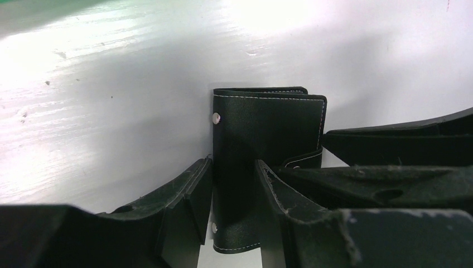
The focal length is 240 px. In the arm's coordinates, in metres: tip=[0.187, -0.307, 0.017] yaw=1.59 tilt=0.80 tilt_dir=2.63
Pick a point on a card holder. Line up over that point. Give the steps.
Card holder: pixel (268, 118)
Where the gripper would land: (232, 163)
Error right in the image ≈ 0.023 m
Error up in the image ≈ 0.028 m
Image right, in the arm's axes = (cos(yaw), sin(yaw)) = (cos(1.59), sin(1.59)) = (-0.019, 1.000)
Image up, in the arm's axes = (-sin(yaw), cos(yaw)) = (-1.000, -0.019)
Move = error right * image right + error up * image up = 0.023 * (-0.019, 1.000) + 0.028 * (-1.000, -0.019) = (-0.028, 0.022) m
New position = tip + move = (0.187, -0.307) + (-0.028, 0.022) = (0.159, -0.285) m
Distance to move = sqrt((-0.028)^2 + 0.022^2) = 0.036 m
Lined up to begin with (within 0.02 m)? 0.036 >= 0.02, so no
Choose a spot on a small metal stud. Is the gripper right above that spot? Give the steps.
Small metal stud: pixel (216, 116)
Where the gripper would land: (232, 163)
Error right in the image ≈ -0.008 m
Error up in the image ≈ 0.029 m
Image right, in the arm's axes = (cos(yaw), sin(yaw)) = (cos(1.59), sin(1.59)) = (-0.019, 1.000)
Image up, in the arm's axes = (-sin(yaw), cos(yaw)) = (-1.000, -0.019)
Move = error right * image right + error up * image up = -0.008 * (-0.019, 1.000) + 0.029 * (-1.000, -0.019) = (-0.029, -0.009) m
New position = tip + move = (0.187, -0.307) + (-0.029, -0.009) = (0.158, -0.316) m
Distance to move = sqrt((-0.029)^2 + (-0.009)^2) = 0.030 m
Lined up (within 0.02 m)? 0.030 >= 0.02, so no
